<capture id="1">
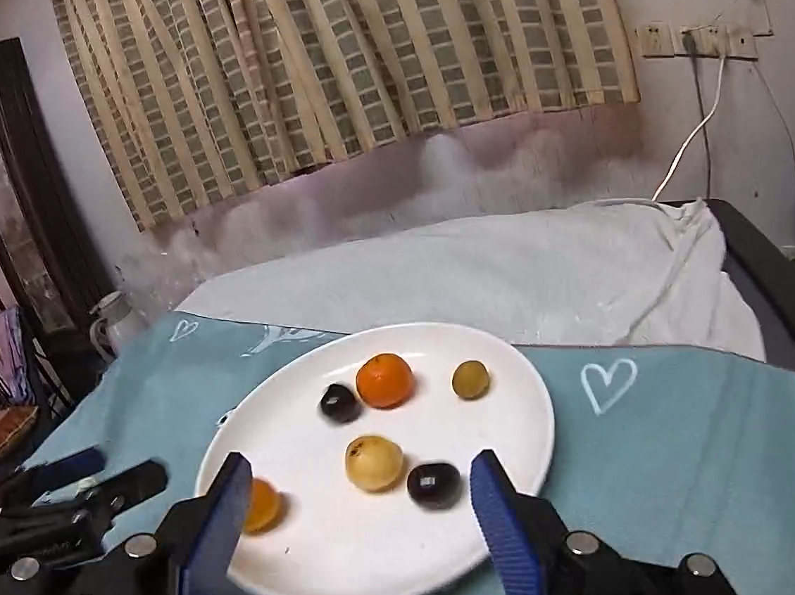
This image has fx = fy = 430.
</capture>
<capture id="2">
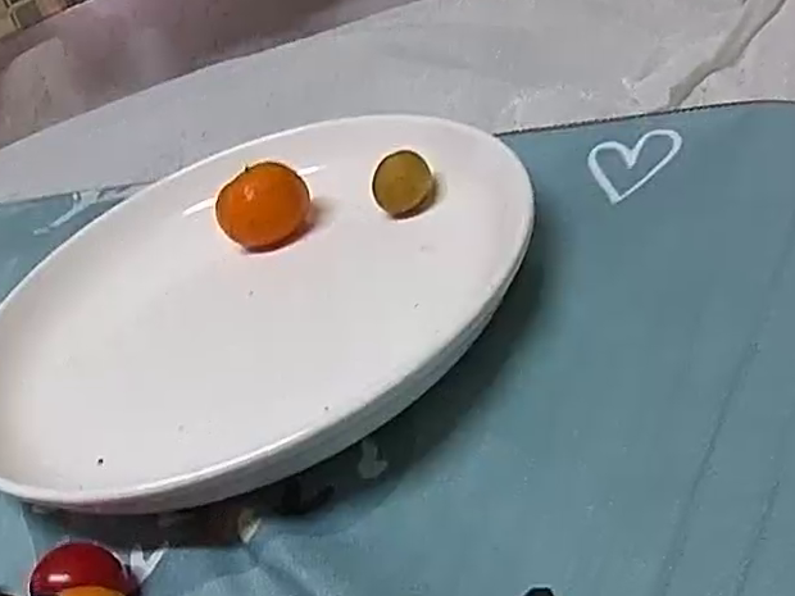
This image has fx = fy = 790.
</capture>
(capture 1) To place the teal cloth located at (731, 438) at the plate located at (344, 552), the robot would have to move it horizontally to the left in the image.
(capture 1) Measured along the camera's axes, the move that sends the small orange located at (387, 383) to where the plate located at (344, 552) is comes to 3.0 cm to the left, 10.0 cm down and 8.5 cm back.
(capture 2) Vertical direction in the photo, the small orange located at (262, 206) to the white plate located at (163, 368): down.
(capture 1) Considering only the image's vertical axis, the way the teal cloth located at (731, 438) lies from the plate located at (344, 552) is up.
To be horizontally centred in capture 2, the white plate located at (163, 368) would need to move right.
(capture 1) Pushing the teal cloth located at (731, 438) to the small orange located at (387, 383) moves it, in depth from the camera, farther
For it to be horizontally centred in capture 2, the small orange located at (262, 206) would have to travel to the right.
